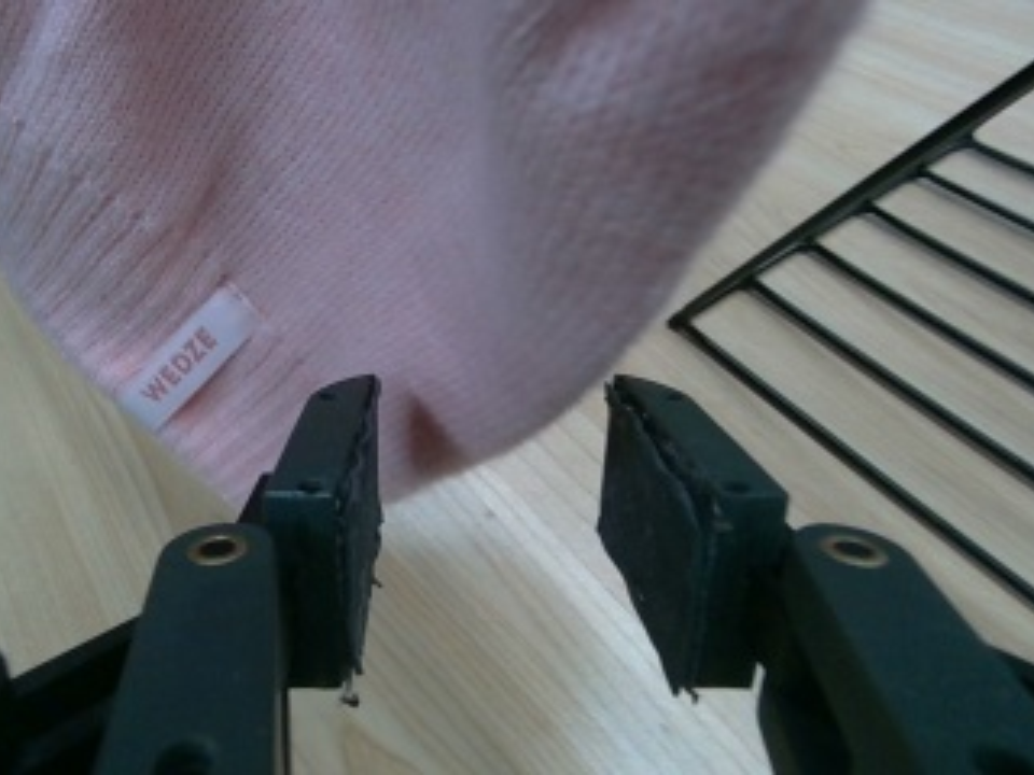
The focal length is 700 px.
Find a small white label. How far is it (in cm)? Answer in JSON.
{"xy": [214, 330], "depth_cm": 15.6}
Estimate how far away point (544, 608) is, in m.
0.187
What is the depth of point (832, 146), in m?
0.289
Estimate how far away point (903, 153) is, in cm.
27.5
